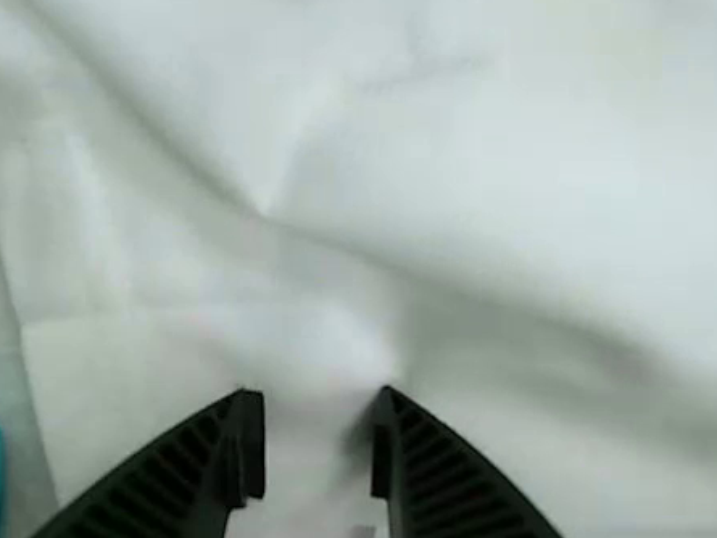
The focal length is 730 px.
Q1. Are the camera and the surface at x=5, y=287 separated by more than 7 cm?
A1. Yes

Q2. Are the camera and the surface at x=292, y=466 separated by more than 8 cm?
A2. Yes

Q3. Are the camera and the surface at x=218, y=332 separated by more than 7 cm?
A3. Yes

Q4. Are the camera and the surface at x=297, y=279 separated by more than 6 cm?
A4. Yes

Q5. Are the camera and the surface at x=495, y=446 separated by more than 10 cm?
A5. Yes

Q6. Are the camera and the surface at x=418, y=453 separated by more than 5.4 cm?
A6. Yes

